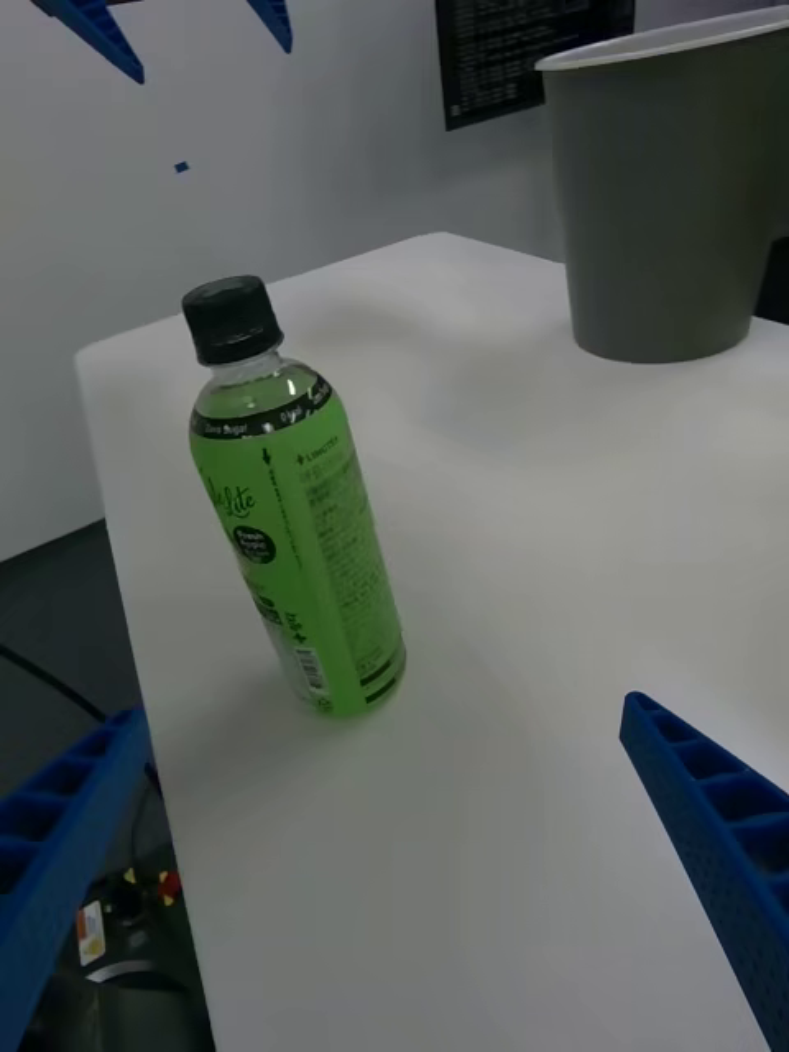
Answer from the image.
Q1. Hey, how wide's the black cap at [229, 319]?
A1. about 1.1 inches

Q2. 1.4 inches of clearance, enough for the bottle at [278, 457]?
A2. no

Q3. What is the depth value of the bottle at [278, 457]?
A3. about 9.2 inches

